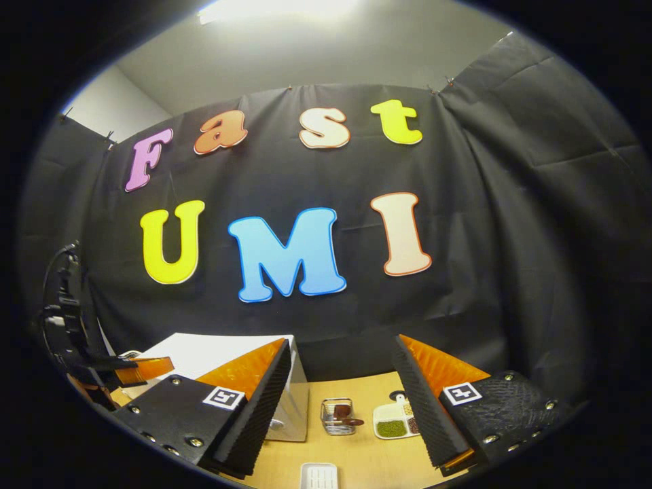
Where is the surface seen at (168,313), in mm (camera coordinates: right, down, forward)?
(-584, 278, 599)

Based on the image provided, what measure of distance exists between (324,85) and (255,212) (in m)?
0.713

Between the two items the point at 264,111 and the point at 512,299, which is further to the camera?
the point at 264,111

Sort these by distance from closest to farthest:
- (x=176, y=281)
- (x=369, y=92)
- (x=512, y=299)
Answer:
(x=512, y=299), (x=176, y=281), (x=369, y=92)

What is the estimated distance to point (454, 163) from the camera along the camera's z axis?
26.18 inches

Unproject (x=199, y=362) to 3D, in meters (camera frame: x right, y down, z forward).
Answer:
(-0.303, 0.307, 0.370)

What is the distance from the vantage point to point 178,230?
0.626 m

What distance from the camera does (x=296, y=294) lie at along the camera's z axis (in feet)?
2.143

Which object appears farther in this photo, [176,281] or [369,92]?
[369,92]

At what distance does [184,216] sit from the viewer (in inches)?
24.81

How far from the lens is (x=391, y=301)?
2.133ft

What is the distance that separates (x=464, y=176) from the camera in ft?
2.113

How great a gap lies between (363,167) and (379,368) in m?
0.783

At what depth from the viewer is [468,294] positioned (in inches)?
24.14

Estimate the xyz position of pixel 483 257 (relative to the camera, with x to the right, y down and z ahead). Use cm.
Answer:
(54.1, 4.6, 60.2)

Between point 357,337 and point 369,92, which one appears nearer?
point 357,337

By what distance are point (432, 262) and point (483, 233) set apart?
8.88 inches

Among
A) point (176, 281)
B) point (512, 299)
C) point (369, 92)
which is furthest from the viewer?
point (369, 92)

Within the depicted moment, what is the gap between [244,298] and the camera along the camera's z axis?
0.642 metres

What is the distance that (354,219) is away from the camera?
68.0 cm

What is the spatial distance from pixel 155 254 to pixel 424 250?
0.948 meters

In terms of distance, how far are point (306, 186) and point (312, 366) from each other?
66.8 cm

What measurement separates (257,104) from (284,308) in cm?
88.7
